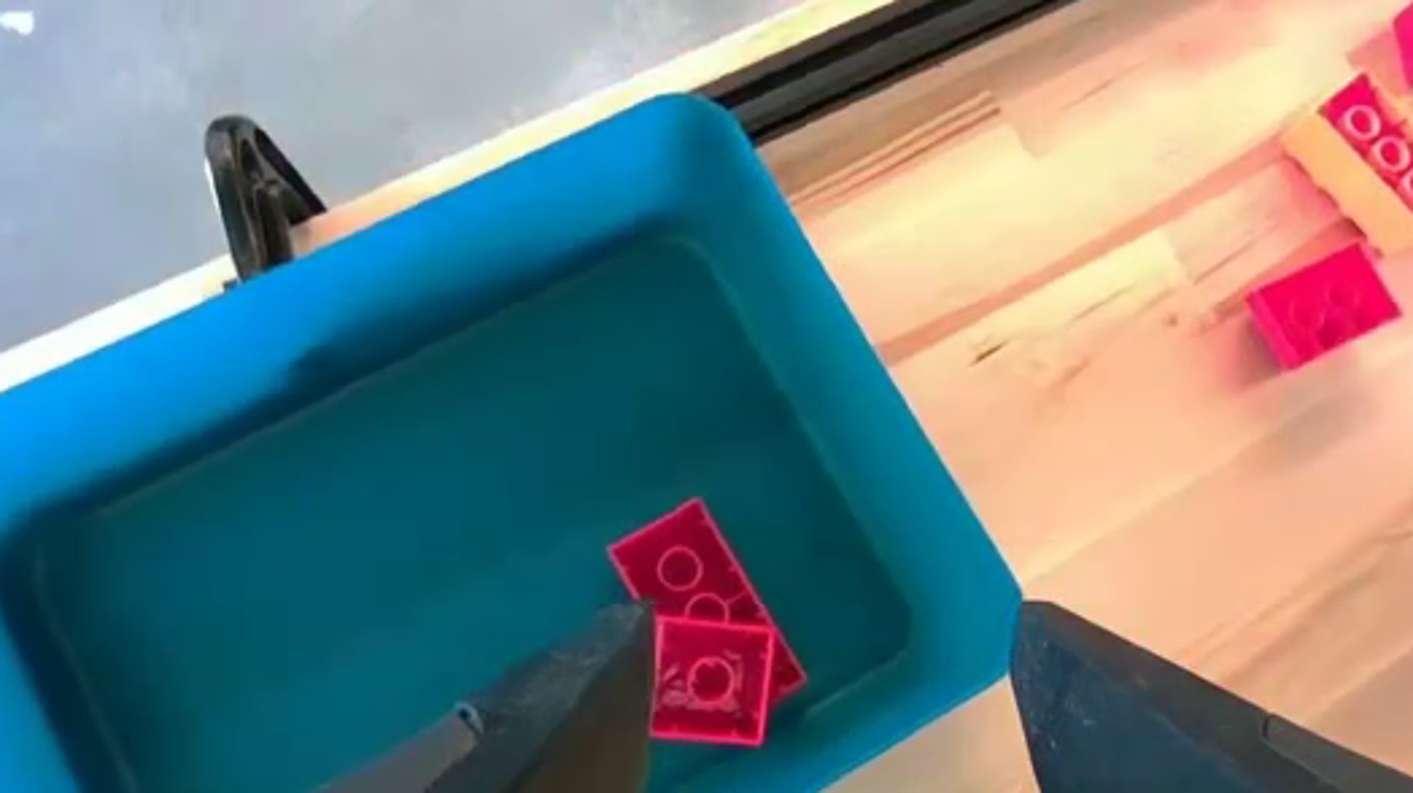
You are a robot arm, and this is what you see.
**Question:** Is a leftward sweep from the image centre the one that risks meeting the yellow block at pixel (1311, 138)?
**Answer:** no

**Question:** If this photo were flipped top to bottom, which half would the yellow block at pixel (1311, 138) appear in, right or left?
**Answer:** right

